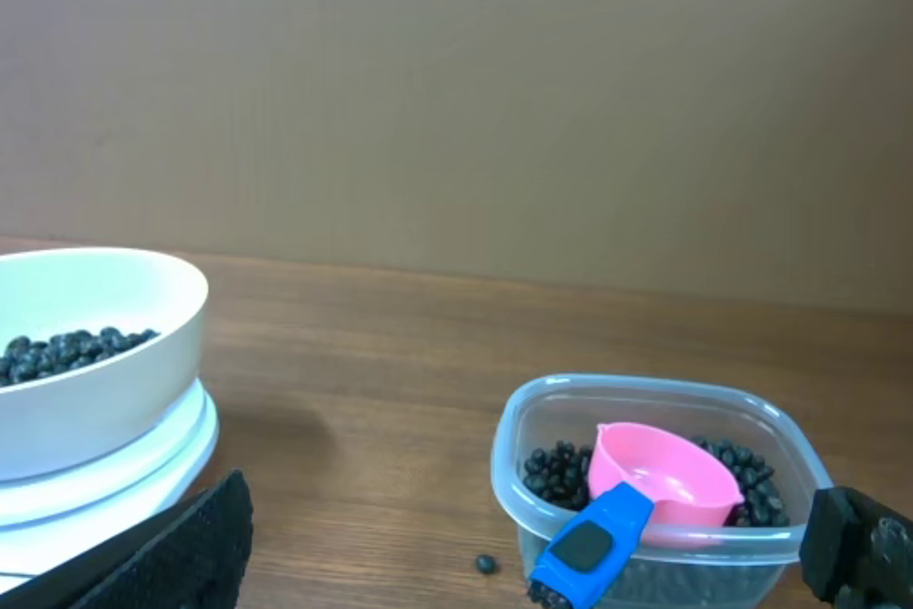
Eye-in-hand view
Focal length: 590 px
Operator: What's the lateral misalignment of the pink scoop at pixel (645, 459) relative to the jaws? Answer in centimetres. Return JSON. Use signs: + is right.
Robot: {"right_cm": 5.9}
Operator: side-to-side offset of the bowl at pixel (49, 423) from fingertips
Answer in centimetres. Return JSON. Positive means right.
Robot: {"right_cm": -21.8}
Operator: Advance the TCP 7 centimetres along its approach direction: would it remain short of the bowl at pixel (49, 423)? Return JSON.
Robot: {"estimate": true}
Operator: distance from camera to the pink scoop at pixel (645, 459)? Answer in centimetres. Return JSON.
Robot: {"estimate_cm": 32.7}
